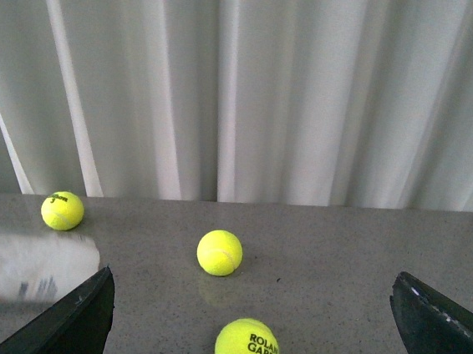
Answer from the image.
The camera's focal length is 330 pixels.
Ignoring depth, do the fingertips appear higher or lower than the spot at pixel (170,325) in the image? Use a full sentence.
In the image, the fingertips appear higher than the spot at pixel (170,325).

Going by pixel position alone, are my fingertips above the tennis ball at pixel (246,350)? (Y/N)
Y.

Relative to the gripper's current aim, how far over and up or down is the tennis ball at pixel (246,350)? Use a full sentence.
The lateral and vertical move bringing the gripper in line with the tennis ball at pixel (246,350) is 1.8 cm to the right and 22.0 cm down.

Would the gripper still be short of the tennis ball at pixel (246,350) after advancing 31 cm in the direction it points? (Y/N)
N.

